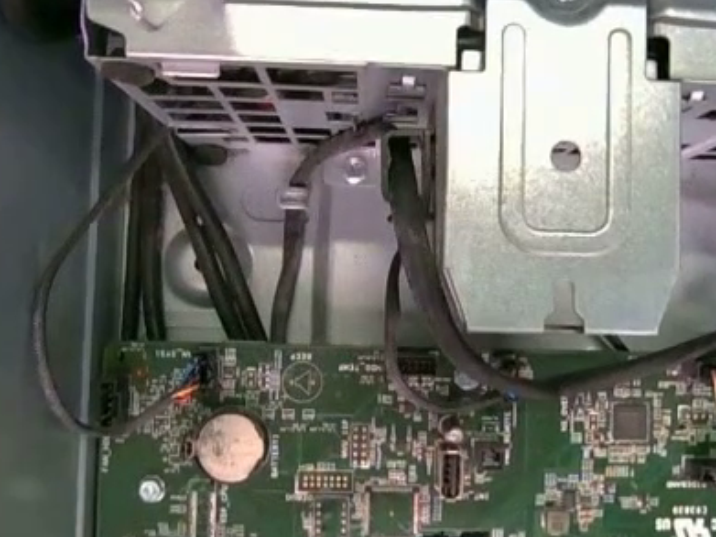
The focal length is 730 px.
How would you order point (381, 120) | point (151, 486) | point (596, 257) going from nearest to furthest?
point (596, 257) < point (381, 120) < point (151, 486)

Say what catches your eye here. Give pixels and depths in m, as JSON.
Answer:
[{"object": "coin battery", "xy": [231, 446], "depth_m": 0.218}, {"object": "metal drive cage", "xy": [559, 164], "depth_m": 0.146}, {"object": "green motherboard", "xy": [614, 446], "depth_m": 0.223}]

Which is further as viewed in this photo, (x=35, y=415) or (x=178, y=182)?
(x=178, y=182)

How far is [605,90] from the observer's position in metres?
0.144

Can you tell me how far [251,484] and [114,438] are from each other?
4.4 centimetres

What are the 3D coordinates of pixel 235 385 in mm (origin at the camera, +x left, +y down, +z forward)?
(37, 36, 225)

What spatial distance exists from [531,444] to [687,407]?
51 mm

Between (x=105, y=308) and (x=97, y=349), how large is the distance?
1.3 cm

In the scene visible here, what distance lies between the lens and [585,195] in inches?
5.66

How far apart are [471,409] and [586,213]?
9.7cm

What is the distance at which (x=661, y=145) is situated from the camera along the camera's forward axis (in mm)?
144

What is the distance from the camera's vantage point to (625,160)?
144 millimetres

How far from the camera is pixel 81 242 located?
8.31 inches

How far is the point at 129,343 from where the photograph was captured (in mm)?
226

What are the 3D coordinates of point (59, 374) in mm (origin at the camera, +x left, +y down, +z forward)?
(80, 28, 200)

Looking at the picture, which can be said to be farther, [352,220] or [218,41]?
[352,220]

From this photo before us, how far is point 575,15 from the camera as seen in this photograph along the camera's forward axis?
14.4 cm

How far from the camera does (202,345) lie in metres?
0.225
